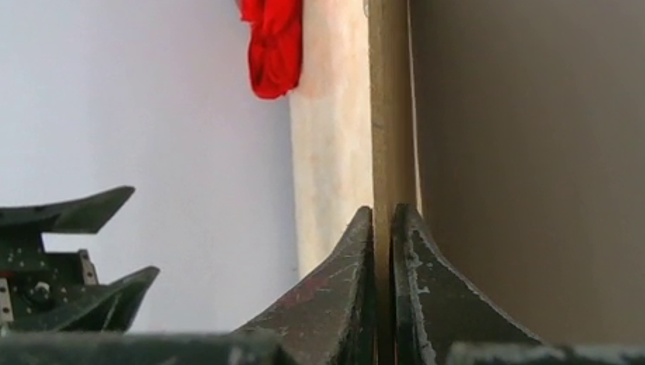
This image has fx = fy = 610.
more remote of point 137,302 and point 111,52 = point 111,52
distance point 266,113 to point 242,346 = 95.5 centimetres
viewer distance to point 242,346 = 3.5 centimetres
point 266,113 distance from viewpoint = 98.0 centimetres
point 611,336-point 173,222 closer to camera = point 611,336
